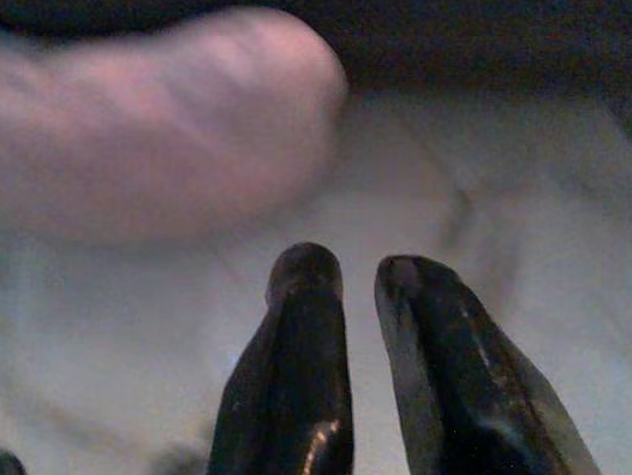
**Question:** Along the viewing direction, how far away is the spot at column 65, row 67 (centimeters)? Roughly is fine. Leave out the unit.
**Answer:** 34

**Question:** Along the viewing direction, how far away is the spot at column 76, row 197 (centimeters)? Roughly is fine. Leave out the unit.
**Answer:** 40

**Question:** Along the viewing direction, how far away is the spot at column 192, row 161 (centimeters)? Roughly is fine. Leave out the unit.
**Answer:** 39

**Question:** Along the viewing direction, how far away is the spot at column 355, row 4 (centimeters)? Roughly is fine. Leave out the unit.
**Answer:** 38

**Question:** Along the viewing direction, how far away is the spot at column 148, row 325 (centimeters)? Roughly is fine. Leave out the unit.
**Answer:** 62

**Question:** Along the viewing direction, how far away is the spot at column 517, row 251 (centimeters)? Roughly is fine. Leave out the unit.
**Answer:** 66

